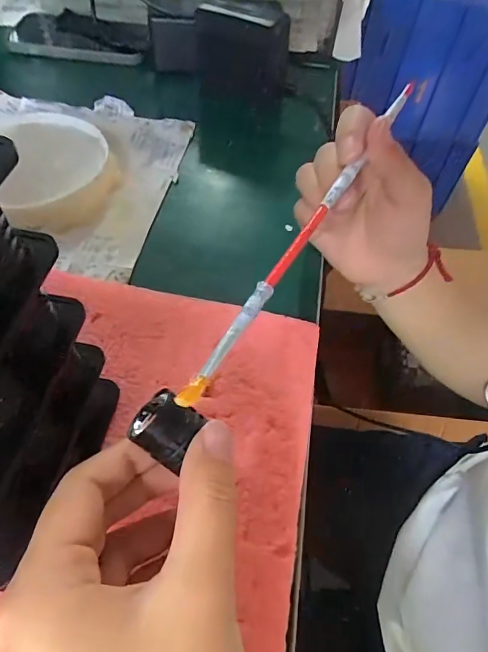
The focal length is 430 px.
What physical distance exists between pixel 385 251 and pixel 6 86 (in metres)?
0.45

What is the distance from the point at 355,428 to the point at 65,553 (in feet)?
1.60

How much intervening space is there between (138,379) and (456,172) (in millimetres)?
1613

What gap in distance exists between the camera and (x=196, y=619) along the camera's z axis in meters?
0.11

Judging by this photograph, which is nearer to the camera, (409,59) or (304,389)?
(304,389)

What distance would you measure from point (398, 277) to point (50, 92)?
429 mm

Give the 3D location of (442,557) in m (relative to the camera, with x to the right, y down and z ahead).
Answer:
(0.169, 0.200, 0.358)

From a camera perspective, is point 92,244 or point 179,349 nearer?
point 179,349

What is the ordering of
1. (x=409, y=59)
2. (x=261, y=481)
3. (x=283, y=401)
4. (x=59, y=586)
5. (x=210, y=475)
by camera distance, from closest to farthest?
(x=59, y=586)
(x=210, y=475)
(x=261, y=481)
(x=283, y=401)
(x=409, y=59)

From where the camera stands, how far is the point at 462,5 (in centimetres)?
108.7

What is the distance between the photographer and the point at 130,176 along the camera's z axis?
340 millimetres

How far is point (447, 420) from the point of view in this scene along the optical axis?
701 mm

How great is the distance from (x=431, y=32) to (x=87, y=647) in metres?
1.46

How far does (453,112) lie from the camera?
1361mm

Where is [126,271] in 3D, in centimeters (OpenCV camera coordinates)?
(-7.8, -3.5, 28.2)

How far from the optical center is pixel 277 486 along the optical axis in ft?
0.66

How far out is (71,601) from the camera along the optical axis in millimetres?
114

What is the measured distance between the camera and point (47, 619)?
0.11m

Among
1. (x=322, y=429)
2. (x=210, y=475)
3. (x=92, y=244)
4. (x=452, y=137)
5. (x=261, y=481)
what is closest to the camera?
(x=210, y=475)

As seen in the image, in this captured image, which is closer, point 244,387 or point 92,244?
point 244,387

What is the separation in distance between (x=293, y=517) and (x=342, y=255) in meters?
0.17

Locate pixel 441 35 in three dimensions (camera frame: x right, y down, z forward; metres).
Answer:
(0.520, -0.764, 1.173)

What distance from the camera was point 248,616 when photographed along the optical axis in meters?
0.17
